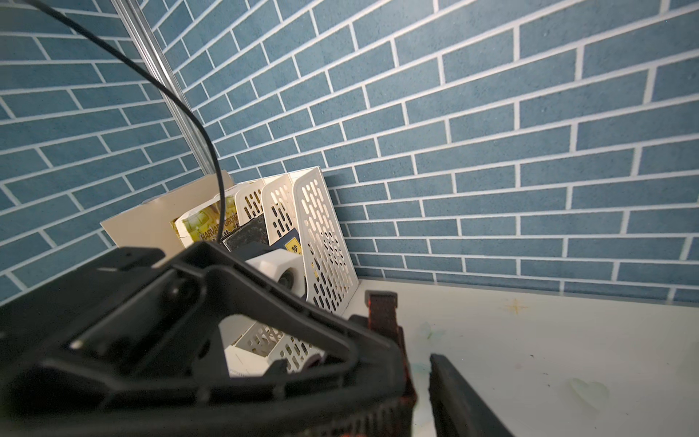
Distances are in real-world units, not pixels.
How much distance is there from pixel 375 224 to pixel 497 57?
1.084ft

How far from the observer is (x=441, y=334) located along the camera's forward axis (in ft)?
1.36

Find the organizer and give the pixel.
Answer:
(322, 235)

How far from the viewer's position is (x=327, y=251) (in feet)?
1.58

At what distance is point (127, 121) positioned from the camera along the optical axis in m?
0.56

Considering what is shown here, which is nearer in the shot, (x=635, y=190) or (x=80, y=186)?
(x=635, y=190)

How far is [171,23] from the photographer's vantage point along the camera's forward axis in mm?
529

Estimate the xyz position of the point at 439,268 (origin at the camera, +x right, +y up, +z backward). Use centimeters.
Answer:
(18.5, -8.2, -52.4)

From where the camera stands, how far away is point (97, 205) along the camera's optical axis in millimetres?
510

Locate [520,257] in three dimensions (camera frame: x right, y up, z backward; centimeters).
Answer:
(29.8, -5.1, -43.8)

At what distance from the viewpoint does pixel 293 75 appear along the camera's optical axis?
0.46 meters

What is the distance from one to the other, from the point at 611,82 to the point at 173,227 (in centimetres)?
68.9

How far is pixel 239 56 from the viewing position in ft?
1.61

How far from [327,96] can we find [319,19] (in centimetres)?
10.5

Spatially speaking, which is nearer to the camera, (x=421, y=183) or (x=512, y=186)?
(x=512, y=186)

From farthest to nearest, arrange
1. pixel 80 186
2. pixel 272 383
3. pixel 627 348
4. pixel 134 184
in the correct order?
pixel 134 184
pixel 80 186
pixel 627 348
pixel 272 383

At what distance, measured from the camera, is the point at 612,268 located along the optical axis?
38.1 centimetres

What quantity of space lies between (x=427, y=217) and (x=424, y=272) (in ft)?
0.43
